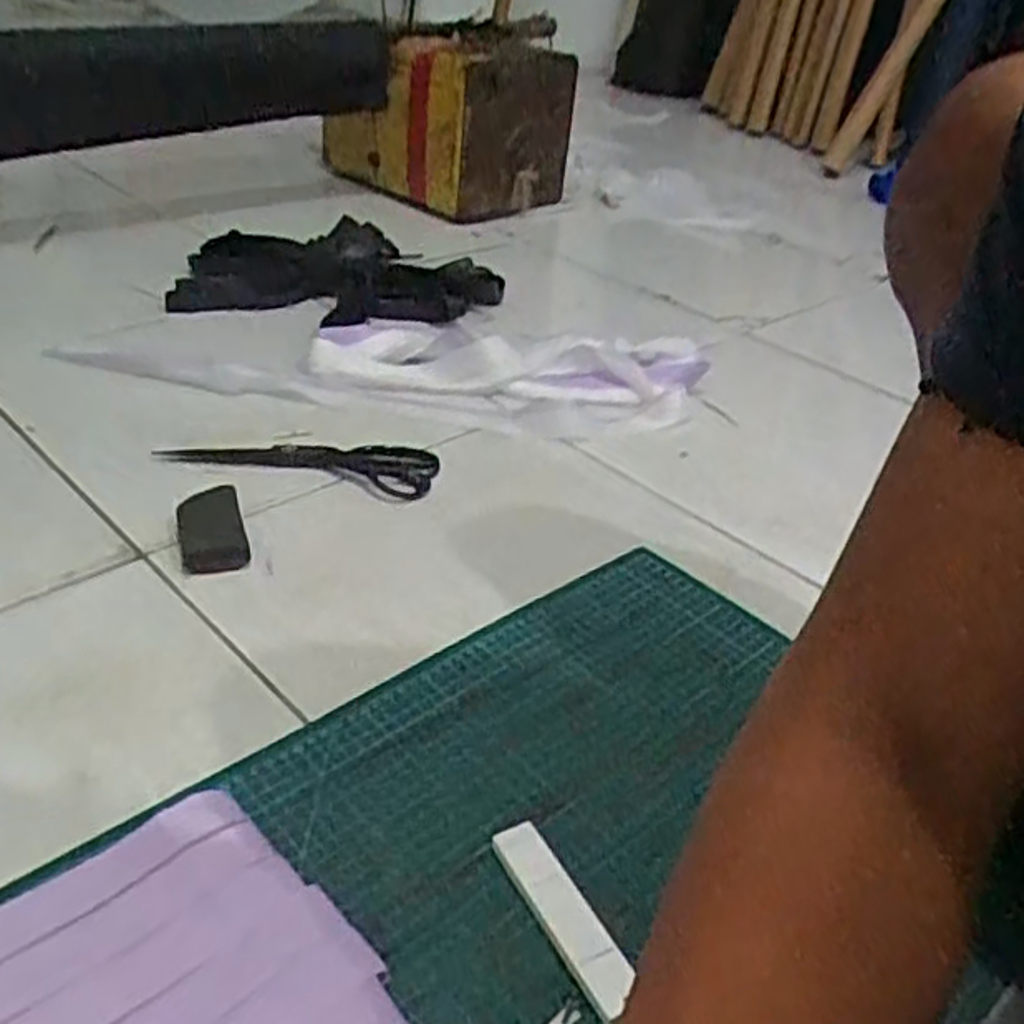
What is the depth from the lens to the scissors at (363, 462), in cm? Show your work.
Edge pixels: (157, 451), (429, 489)
Physical span across the line of sight ~ 25.0 cm
Span in pixels = sqrt((429 - 157)**2 + (489 - 451)**2) = 275 px
Focal length ~ 970 px
Depth = focal length * physical span / span in pixels = 970 * 25.0 / 275 = 88.2 cm
